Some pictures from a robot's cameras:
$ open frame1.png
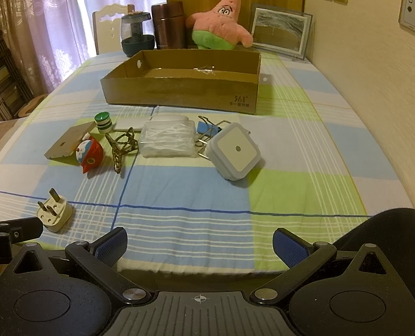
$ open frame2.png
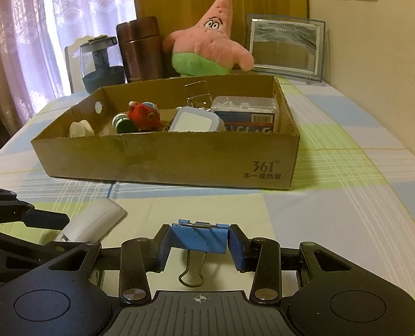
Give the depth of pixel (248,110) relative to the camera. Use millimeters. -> 260 mm.
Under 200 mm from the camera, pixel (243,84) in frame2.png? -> No.
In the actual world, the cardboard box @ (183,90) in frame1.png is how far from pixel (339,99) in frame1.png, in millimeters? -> My estimate is 386 mm.
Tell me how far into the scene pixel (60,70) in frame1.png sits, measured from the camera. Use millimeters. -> Looks like 1550 mm.
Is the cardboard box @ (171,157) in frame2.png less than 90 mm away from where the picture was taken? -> No.
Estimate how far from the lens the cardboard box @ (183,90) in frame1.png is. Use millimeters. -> 409 mm.
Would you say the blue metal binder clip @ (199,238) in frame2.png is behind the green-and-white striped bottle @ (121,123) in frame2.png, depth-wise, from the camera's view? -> No.
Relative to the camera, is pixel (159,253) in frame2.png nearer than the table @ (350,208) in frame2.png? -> Yes.
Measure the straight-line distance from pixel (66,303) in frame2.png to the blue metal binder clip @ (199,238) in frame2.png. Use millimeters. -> They're about 97 mm apart.
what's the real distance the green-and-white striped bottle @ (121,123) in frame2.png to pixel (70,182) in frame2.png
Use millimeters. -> 120 mm
